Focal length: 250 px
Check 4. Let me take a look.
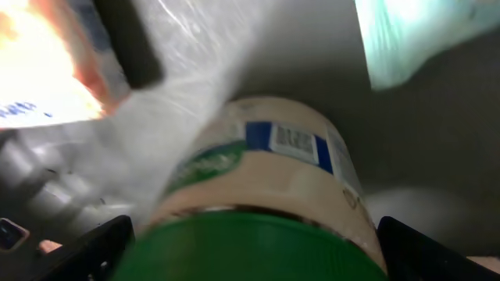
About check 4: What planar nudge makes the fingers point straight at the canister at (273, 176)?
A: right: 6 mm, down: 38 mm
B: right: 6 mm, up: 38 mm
B

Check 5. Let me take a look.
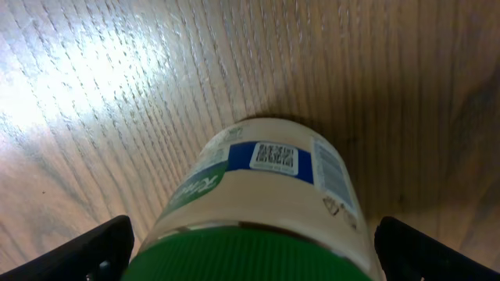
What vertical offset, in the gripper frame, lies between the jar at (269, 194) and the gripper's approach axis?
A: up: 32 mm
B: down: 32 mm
A

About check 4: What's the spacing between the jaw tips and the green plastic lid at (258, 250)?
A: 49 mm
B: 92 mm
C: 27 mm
A

